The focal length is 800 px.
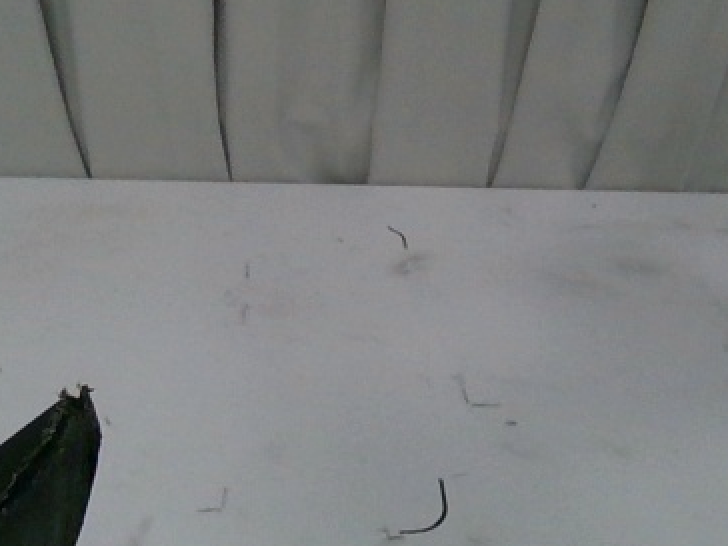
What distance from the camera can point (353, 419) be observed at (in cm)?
46.3

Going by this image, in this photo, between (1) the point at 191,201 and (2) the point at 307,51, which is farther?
(1) the point at 191,201

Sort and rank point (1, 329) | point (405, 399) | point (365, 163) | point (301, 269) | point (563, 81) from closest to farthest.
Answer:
point (405, 399) < point (1, 329) < point (301, 269) < point (563, 81) < point (365, 163)

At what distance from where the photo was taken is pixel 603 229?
66.0cm

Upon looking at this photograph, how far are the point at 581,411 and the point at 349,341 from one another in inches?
5.89

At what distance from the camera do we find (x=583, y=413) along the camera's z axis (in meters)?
0.478

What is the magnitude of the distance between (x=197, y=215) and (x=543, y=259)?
0.906 feet

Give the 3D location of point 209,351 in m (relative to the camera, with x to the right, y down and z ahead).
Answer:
(-0.098, 0.049, 0.506)

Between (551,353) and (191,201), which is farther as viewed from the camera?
(191,201)

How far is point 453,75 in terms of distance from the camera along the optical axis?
624 millimetres

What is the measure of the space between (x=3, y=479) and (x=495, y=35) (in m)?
0.577

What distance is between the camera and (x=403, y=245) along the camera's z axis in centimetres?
62.2

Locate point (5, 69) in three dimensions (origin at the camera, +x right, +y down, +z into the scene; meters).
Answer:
(-0.278, -0.158, 0.600)

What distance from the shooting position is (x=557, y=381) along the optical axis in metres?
0.501

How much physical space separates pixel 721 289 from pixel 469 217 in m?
0.198

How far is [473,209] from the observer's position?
67.7 centimetres

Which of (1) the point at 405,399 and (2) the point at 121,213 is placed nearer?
(1) the point at 405,399

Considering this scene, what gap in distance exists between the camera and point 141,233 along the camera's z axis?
0.618 meters

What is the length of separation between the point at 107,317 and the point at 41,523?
466 millimetres

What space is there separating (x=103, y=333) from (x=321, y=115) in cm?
25.5

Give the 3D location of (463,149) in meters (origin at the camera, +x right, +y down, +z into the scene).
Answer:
(0.084, -0.105, 0.675)

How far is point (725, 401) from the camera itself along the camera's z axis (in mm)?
495

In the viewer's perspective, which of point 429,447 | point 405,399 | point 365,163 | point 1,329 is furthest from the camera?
point 365,163
